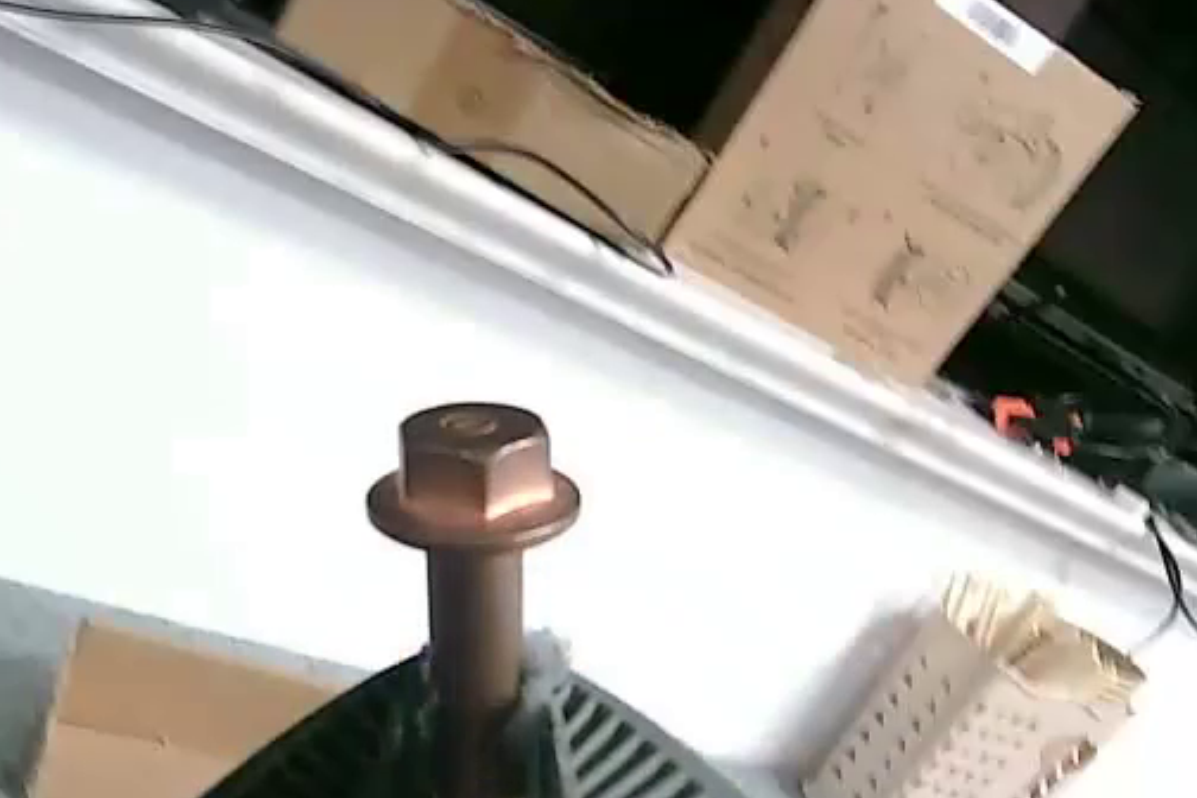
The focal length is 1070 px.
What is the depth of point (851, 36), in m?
0.474
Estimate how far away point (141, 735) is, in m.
0.447
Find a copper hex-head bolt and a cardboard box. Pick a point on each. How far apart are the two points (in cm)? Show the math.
Copper hex-head bolt: at (473, 495), depth ≈ 10.7 cm
Cardboard box: at (917, 134), depth ≈ 49.6 cm
Offset in the image plane ≈ 25.7 cm
Depth offset = 49.6 − 10.7 = 38.9 cm
Distance = √(offset in the image plane² + depth offset²) = √(25.7² + 38.9²) = 46.6 cm
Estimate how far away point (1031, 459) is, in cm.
63.7
